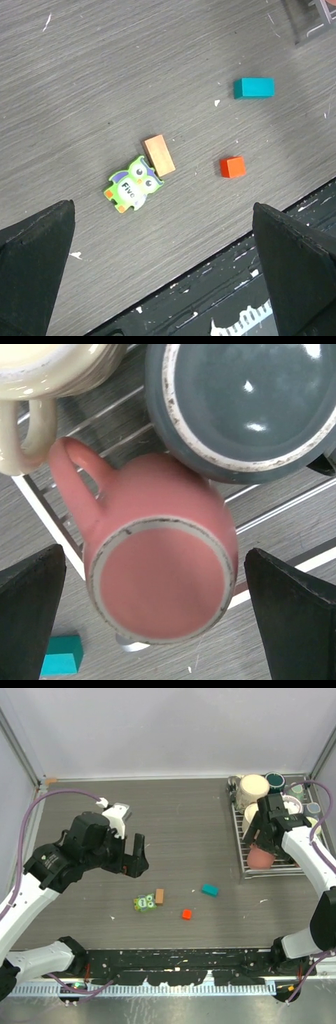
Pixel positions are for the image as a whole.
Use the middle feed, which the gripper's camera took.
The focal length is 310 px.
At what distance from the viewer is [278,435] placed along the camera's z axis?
119mm

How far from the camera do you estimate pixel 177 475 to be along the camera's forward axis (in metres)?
0.137

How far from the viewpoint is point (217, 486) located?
0.259 m

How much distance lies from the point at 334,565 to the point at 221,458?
0.719 feet

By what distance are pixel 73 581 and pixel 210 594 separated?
19.8 centimetres

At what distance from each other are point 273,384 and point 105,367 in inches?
3.05

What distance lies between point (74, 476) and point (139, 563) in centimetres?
5.2

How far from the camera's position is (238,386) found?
0.379 feet

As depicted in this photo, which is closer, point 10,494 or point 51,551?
point 51,551

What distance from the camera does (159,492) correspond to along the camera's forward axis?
0.405 ft

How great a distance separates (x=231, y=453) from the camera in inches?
4.75

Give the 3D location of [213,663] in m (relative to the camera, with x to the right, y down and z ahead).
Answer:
(0.046, 0.156, 0.315)

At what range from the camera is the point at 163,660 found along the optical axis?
313 mm

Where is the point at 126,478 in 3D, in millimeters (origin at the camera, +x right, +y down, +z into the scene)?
(-19, -15, 143)

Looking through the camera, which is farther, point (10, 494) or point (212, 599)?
point (10, 494)

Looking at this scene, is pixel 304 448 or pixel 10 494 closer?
pixel 304 448

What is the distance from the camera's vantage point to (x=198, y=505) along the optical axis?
12.2 centimetres
